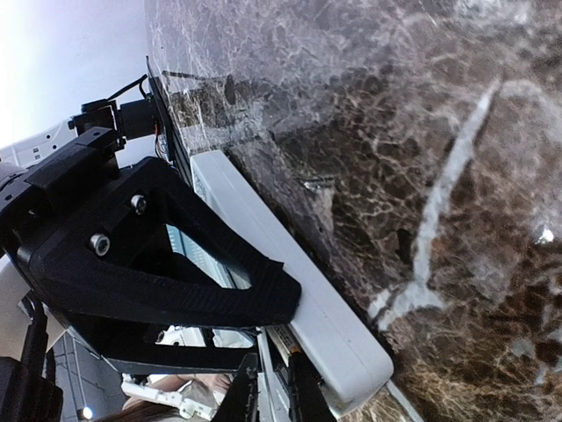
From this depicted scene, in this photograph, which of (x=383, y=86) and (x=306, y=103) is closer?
(x=383, y=86)

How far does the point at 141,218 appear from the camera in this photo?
100 mm

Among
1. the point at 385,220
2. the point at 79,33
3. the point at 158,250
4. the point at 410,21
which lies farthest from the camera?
the point at 79,33

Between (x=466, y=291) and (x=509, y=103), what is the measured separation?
36 mm

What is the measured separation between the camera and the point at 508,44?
30 mm

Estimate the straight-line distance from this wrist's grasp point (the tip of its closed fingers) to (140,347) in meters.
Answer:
0.06

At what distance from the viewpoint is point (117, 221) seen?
89mm

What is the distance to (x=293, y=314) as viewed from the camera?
0.09 meters

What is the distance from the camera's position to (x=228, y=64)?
13.3 centimetres

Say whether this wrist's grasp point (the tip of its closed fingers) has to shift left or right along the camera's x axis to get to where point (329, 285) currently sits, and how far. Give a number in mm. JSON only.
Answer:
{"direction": "right", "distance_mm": 18}

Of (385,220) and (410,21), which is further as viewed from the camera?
(385,220)

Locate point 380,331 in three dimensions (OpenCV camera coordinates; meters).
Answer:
(0.032, 0.035, 0.080)

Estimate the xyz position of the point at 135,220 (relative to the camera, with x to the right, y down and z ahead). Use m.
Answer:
(-0.047, 0.003, 0.097)

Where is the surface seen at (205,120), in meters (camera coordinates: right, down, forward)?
(-0.046, -0.064, 0.199)

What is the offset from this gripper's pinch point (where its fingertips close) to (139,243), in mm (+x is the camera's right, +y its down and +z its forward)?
(-48, -41, 5)

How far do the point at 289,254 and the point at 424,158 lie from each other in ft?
0.21

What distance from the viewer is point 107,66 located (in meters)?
0.53

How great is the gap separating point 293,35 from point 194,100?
158mm

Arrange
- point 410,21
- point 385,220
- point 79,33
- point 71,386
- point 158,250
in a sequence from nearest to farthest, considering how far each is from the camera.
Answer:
point 410,21 → point 385,220 → point 158,250 → point 79,33 → point 71,386

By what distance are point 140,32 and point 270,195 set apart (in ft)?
1.94

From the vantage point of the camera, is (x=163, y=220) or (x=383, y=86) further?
(x=163, y=220)

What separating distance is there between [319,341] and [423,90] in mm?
68

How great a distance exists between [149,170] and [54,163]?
0.04 metres

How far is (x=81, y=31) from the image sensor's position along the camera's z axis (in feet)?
1.46

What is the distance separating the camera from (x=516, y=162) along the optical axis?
0.116 ft

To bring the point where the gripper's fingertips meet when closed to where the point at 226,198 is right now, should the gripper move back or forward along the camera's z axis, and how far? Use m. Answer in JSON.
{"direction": "forward", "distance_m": 0.040}

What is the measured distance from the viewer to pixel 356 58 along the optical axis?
0.198ft
